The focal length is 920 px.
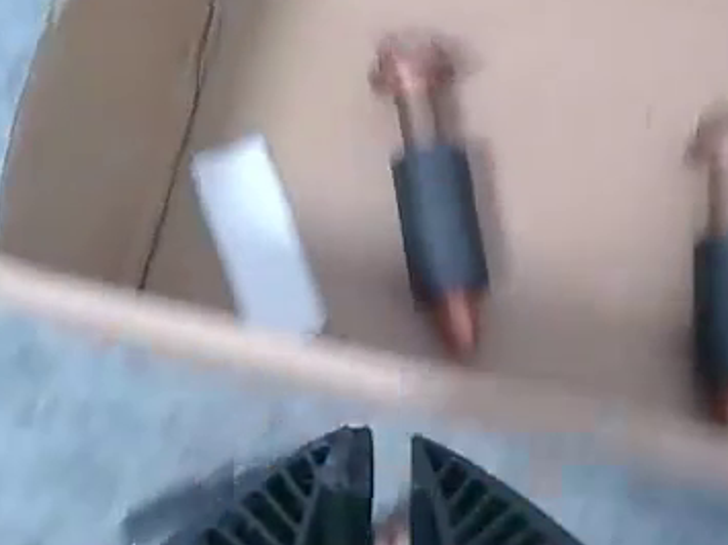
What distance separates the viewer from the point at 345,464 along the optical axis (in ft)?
0.392

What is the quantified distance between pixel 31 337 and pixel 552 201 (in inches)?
5.02

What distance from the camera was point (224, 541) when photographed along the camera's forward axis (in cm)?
10.4

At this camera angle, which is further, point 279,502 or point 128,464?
point 128,464

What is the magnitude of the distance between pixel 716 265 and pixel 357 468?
114 mm

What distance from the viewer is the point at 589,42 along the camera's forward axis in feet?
0.754

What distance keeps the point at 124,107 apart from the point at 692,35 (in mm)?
137

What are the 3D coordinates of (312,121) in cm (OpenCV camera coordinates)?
(-1.2, -3.7, 23.0)

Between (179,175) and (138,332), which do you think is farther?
(179,175)

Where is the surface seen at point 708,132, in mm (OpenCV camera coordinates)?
(80, -33, 209)

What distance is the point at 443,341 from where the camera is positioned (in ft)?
0.706

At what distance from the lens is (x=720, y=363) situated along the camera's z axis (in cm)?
19.5

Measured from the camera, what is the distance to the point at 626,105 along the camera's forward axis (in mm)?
225

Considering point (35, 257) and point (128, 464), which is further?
point (128, 464)

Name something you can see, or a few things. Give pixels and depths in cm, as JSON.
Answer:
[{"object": "white slip", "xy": [257, 234], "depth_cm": 22.4}]

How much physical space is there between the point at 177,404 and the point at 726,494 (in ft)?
0.421

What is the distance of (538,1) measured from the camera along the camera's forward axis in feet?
0.766

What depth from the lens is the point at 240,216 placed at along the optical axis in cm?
22.5
